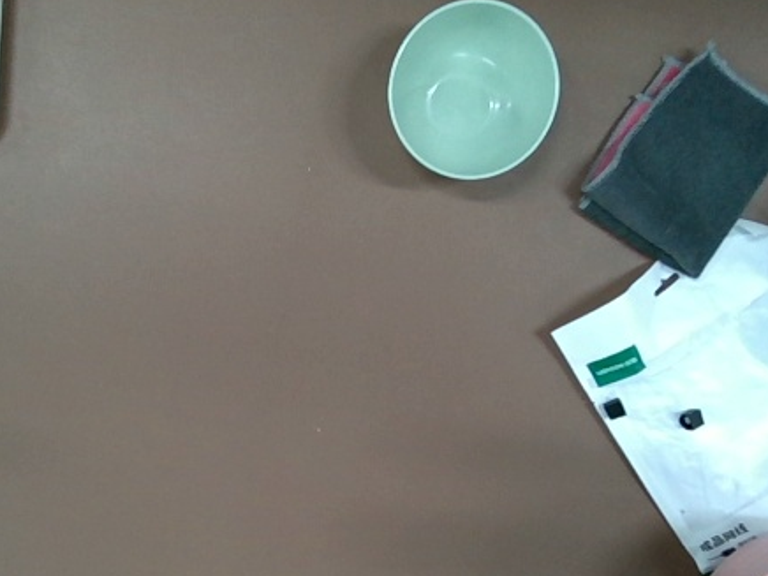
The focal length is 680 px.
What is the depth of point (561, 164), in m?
0.541
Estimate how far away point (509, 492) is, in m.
0.597
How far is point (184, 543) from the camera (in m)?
0.612
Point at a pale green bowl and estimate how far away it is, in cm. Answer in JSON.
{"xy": [472, 76], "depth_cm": 51.7}
